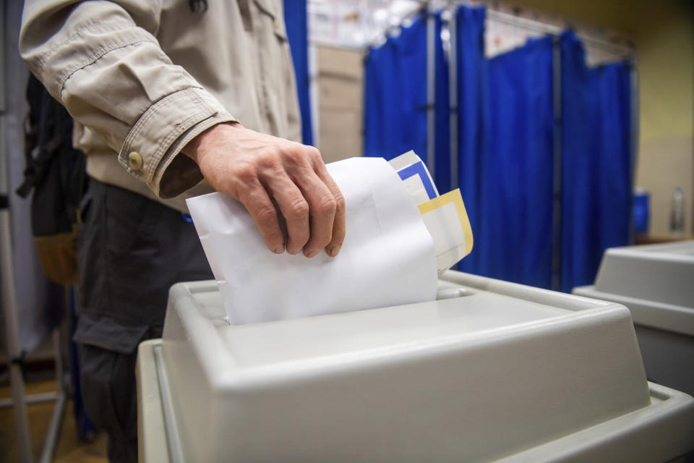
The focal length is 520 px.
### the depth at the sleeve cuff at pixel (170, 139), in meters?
About 0.494 meters

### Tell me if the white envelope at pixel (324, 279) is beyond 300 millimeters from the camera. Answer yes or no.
Yes

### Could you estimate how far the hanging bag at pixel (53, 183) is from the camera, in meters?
About 1.006 meters

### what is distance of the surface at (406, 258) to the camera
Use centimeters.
About 48.9 centimeters

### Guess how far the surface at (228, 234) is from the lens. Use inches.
About 17.3 inches

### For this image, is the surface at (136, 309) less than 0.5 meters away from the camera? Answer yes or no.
No

